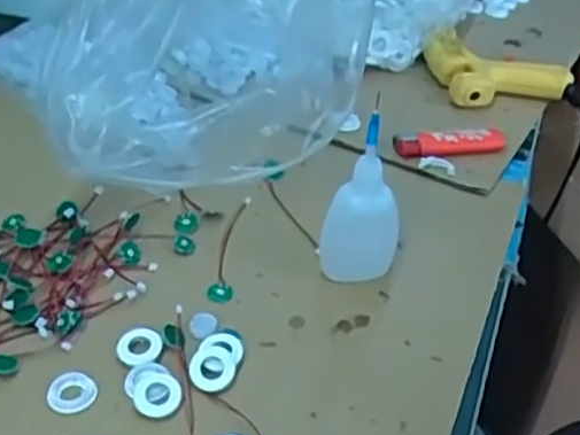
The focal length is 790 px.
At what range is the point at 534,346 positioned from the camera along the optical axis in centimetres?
106.8

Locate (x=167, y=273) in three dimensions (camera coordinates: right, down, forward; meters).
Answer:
(-0.071, 0.033, 0.466)

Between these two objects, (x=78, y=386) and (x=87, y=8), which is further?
(x=87, y=8)

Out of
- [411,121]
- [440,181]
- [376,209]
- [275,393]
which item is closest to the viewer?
[275,393]

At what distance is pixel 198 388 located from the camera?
0.401m

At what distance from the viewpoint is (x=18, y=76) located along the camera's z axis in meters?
0.614

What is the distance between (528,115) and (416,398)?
321 millimetres

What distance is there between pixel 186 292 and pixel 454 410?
0.162 m

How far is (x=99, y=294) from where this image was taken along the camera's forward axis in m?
0.452

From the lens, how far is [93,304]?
446 mm

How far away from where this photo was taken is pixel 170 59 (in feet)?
2.090

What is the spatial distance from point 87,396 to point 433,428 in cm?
17.2

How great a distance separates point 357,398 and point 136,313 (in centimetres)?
13.0

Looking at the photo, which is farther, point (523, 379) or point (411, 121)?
point (523, 379)

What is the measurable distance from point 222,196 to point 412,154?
0.459ft

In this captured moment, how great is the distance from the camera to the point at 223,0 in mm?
555

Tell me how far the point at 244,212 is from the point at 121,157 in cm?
8.7

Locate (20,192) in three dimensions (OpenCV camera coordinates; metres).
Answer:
(-0.203, -0.019, 0.614)

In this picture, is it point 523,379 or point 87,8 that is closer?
point 87,8

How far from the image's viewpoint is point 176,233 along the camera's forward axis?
496 mm

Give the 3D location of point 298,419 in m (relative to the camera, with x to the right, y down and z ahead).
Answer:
(0.004, 0.100, 0.392)

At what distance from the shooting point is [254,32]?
60.3cm

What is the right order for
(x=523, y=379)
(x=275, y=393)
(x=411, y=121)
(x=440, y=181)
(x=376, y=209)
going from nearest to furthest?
(x=275, y=393) → (x=376, y=209) → (x=440, y=181) → (x=411, y=121) → (x=523, y=379)
